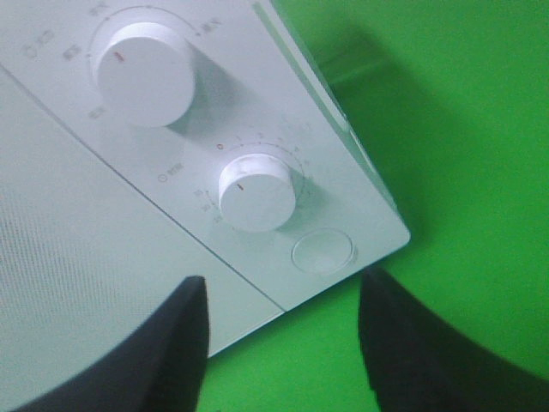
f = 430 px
Question: between the spot at x=476, y=134 and the spot at x=260, y=167 which is further from camera
Answer: The spot at x=476, y=134 sits farther back.

Question: Which is the more distant of the spot at x=228, y=396 and the spot at x=452, y=396?
Answer: My answer is the spot at x=228, y=396.

Question: For this image, determine the depth of the spot at x=369, y=350.
Answer: Its depth is about 88 mm.

Question: Measure the spot at x=260, y=167 to the spot at x=281, y=75, straight line.
Answer: They're about 42 mm apart.

Question: Compute the depth of the spot at x=16, y=29 in camera coordinates.
Answer: Estimated at 160 mm.

Question: Now find how far the spot at x=452, y=396 is from the spot at x=476, y=134.
Answer: Roughly 253 mm in a straight line.

Question: What's the depth to the spot at x=281, y=75?
Answer: Roughly 181 mm.

Question: How long would a straight line from the spot at x=16, y=29 to the spot at x=369, y=350 be?
Answer: Approximately 163 mm.

